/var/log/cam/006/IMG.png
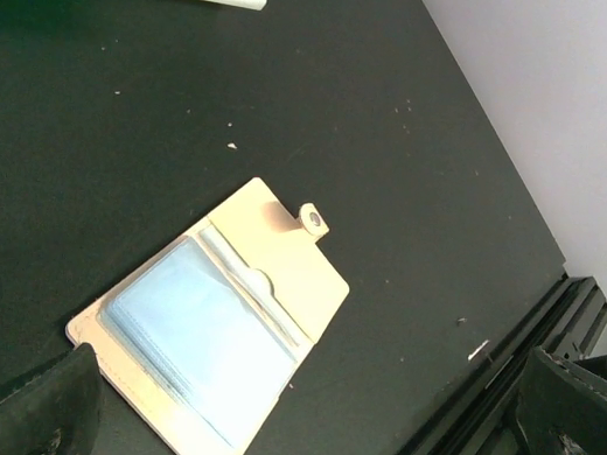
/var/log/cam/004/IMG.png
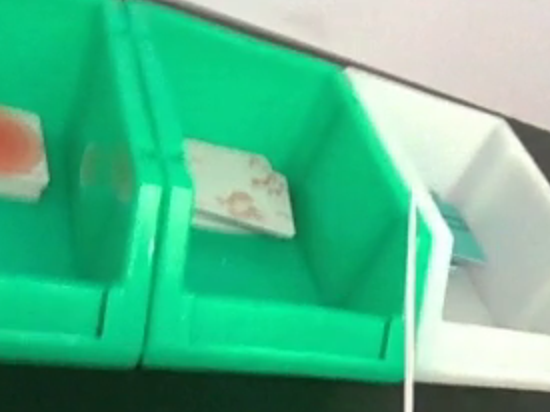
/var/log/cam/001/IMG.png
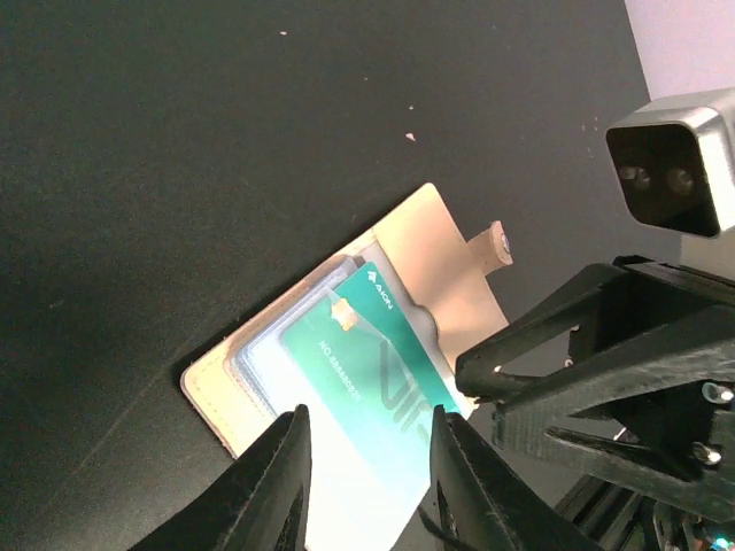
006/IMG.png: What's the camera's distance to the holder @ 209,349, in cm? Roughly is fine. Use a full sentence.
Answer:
Looking through the camera, the holder @ 209,349 is about 24 cm away.
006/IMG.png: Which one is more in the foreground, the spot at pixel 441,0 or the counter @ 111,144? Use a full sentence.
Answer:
Of the spot at pixel 441,0 and the counter @ 111,144, the camera is closer to the counter @ 111,144.
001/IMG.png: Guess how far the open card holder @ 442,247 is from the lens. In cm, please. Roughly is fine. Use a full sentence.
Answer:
From where the picture was taken, the open card holder @ 442,247 is about 23 cm away.
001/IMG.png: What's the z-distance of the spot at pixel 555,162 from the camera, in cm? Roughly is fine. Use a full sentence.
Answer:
Seen from the camera, the spot at pixel 555,162 lies at a depth of 35 cm.
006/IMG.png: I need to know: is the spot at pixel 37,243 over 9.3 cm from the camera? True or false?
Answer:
True.
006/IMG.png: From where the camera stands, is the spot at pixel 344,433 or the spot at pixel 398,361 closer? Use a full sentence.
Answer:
Comparing the spot at pixel 344,433 and the spot at pixel 398,361, the smaller distance from the camera belongs to the spot at pixel 344,433.
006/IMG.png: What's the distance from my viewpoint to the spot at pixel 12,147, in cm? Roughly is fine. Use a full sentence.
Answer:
The z-distance from the camera to the spot at pixel 12,147 is 22 cm.
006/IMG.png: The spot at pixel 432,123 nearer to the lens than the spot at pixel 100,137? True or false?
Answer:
False.
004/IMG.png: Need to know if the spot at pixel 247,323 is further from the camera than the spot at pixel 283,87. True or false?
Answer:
False.
